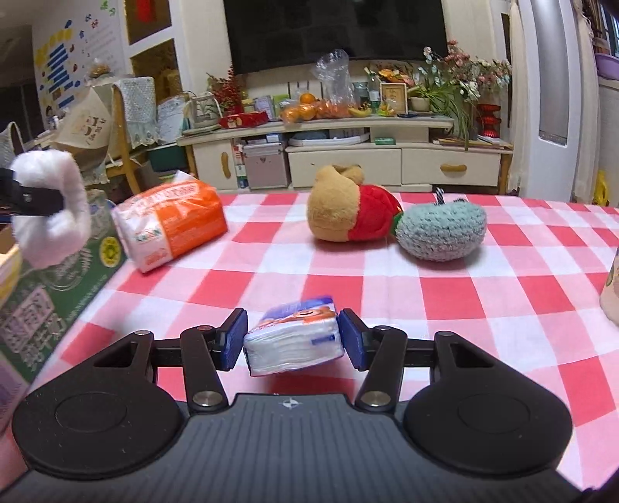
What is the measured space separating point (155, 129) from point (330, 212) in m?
1.618

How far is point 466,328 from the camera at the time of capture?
17.9 centimetres

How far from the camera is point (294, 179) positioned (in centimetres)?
134.7

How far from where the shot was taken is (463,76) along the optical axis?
1.064 metres

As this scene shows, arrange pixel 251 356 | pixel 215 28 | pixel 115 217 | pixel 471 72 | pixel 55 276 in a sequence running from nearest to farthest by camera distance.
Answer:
pixel 251 356 → pixel 55 276 → pixel 115 217 → pixel 471 72 → pixel 215 28

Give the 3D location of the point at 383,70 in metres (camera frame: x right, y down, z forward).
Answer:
(0.457, -0.882, 1.230)

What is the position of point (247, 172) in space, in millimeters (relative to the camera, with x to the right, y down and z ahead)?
(-224, -350, 1378)

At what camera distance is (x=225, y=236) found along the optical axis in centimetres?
34.8

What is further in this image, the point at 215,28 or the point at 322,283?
the point at 215,28

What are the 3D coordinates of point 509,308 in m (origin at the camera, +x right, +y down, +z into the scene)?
(0.175, 0.052, 0.183)

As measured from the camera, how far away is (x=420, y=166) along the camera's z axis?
1196 mm

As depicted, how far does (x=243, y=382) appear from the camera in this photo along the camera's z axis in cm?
17.0

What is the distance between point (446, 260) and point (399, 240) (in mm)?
51

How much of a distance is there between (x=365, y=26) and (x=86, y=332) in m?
1.561

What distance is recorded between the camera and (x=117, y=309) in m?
0.252

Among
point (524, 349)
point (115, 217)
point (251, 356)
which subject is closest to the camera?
point (251, 356)

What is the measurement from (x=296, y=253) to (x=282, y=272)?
33 millimetres

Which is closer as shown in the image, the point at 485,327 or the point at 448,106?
the point at 485,327

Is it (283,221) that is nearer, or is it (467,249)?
(467,249)

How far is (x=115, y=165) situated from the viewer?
136.0 centimetres

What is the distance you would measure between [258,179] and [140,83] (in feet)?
3.013

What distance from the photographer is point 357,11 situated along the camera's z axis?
106.2 cm

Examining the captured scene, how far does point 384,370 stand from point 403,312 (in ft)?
0.494
